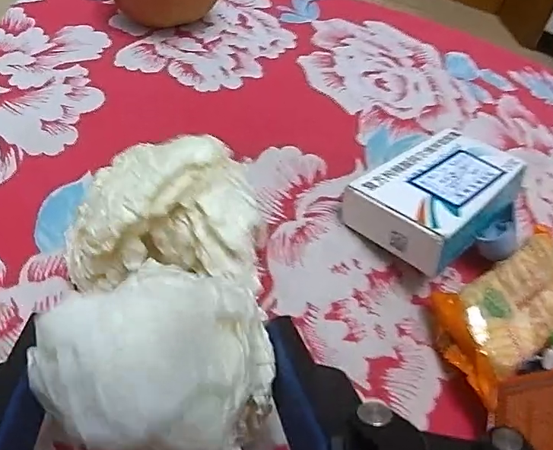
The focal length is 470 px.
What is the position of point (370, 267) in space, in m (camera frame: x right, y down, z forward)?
(0.038, 0.017, 0.187)

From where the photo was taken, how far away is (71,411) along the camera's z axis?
0.08m

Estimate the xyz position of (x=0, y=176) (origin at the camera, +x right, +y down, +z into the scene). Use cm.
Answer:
(-10.9, -1.9, 16.2)

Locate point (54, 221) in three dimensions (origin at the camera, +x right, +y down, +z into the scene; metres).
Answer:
(-0.081, -0.001, 0.158)

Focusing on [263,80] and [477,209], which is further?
[263,80]

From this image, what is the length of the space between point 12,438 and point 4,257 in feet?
0.30

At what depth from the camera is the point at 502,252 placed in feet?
0.61

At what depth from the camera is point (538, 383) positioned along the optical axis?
13.4cm

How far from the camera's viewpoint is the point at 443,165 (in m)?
0.20

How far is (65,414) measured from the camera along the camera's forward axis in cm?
8.3

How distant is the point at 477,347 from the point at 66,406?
138 mm

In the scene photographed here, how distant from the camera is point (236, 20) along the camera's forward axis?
0.911 ft

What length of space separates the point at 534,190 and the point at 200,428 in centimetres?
25.3

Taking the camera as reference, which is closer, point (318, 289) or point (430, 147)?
point (318, 289)

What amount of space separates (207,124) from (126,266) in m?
0.10

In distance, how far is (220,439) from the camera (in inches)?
3.55

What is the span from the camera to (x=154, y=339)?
88mm

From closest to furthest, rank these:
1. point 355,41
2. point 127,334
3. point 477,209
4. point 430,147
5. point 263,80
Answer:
point 127,334, point 477,209, point 430,147, point 263,80, point 355,41

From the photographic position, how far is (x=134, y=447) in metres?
0.08

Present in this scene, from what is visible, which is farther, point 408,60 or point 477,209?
point 408,60

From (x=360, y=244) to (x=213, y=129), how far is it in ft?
0.28

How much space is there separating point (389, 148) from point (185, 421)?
0.609 feet

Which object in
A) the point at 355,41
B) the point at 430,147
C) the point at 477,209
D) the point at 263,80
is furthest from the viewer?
the point at 355,41
